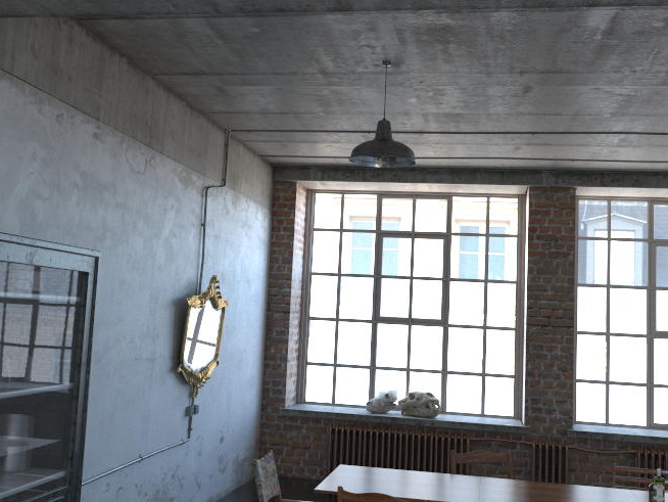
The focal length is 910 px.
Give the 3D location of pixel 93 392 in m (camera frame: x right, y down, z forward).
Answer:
(-1.73, 1.01, 6.53)

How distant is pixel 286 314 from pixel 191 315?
3296 millimetres

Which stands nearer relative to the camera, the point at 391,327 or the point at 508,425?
the point at 508,425

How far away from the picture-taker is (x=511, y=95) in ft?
24.8

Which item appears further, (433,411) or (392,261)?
(392,261)

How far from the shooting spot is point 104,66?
21.1ft

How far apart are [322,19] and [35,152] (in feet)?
6.57

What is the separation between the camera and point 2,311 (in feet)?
13.6

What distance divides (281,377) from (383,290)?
1.82m

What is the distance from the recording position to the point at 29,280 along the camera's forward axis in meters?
4.39

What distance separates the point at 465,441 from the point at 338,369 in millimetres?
1996

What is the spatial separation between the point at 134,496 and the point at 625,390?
264 inches

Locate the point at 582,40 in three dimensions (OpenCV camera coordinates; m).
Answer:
(1.65, -1.40, 6.01)

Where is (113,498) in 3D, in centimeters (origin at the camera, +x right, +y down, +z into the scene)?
(-169, 189, 699)

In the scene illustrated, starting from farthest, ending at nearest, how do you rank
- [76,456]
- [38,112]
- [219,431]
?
[219,431] > [38,112] > [76,456]

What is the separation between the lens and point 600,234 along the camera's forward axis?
11.8 meters

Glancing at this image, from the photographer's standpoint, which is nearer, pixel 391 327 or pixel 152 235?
pixel 152 235

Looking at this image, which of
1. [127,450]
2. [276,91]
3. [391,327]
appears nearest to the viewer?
[127,450]

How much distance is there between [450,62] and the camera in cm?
666

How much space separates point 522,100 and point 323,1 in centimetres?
397

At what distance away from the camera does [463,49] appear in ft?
20.7

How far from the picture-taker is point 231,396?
1012 centimetres

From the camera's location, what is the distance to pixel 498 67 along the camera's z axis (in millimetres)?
6738
